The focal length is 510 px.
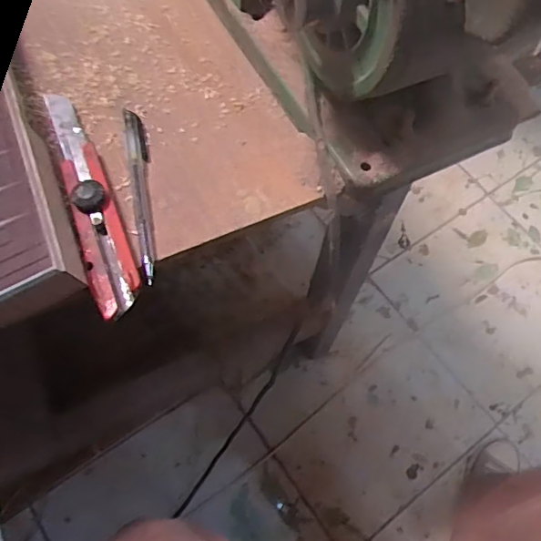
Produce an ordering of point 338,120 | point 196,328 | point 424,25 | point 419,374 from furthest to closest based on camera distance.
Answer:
point 196,328, point 419,374, point 338,120, point 424,25

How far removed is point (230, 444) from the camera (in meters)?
0.886

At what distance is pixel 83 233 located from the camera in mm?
343

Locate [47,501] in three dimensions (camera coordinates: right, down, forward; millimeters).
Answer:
(-399, 414, 913)

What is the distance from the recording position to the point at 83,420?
78.3 cm

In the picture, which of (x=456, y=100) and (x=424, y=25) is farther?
(x=456, y=100)

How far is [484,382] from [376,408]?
24.1 cm

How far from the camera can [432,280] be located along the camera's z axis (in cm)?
116.4

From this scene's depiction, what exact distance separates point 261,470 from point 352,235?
53.1 cm

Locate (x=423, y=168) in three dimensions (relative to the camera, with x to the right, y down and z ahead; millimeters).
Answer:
(111, -74, 369)

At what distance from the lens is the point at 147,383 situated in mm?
809

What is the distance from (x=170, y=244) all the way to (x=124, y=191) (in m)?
0.053

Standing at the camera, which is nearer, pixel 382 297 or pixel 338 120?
pixel 338 120

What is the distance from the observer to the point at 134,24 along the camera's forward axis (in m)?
0.437

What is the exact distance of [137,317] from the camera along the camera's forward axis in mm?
1004

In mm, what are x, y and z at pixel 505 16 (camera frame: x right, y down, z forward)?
(117, -126, 254)

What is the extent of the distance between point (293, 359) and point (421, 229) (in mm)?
455

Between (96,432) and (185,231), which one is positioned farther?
(96,432)

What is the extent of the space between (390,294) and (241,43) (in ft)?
2.595

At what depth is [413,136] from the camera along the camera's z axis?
36.9 centimetres

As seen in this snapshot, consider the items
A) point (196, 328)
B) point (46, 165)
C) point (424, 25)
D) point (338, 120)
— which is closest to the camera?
point (424, 25)

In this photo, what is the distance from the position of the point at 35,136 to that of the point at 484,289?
1052 millimetres

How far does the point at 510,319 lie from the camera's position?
1.145 m
